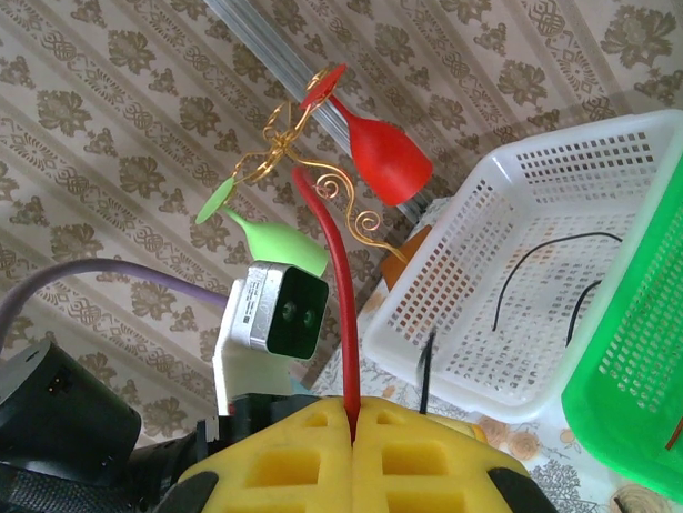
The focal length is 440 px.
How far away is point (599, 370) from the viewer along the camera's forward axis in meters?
0.322

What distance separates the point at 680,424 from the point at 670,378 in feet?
0.117

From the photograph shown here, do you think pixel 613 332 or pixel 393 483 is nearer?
pixel 393 483

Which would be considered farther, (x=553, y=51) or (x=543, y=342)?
(x=553, y=51)

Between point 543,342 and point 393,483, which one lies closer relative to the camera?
point 393,483

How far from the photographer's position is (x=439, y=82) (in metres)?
0.646

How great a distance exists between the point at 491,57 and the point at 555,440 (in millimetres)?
461

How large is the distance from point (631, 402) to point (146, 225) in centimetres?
66.3

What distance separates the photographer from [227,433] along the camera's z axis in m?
0.172

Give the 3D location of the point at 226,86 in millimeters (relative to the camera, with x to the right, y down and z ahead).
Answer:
(-199, -295, 748)

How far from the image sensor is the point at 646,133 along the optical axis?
1.430ft

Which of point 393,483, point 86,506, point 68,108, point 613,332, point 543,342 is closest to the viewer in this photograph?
point 393,483

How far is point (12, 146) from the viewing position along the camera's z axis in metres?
0.602

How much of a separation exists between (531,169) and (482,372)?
0.278m

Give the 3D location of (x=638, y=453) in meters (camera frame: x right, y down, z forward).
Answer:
(0.185, 0.123, 0.265)

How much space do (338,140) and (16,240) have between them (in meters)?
0.551

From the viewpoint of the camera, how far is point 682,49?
42.7 cm

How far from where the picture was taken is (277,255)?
1.892 feet

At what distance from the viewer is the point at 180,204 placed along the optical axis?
713 millimetres

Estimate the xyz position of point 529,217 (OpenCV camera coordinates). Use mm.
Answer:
(268, -56, 613)

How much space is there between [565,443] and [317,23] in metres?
0.664

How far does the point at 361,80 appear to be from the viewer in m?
0.738

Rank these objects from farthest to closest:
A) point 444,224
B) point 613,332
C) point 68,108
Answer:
point 68,108 → point 444,224 → point 613,332
